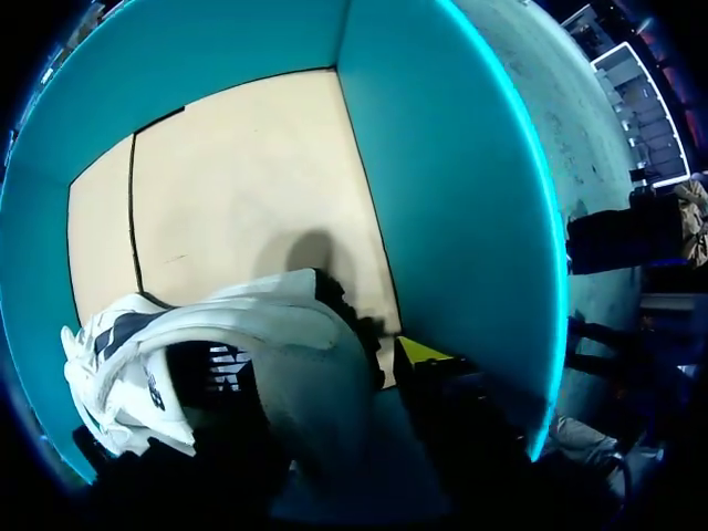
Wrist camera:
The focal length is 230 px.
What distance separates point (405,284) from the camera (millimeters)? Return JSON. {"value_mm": 149}
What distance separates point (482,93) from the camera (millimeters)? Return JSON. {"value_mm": 47}
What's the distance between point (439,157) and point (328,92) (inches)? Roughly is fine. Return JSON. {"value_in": 6}
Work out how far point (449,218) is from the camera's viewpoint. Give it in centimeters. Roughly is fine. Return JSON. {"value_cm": 8}
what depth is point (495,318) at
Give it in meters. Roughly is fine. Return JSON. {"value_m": 0.07}
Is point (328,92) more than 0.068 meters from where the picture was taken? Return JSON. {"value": true}
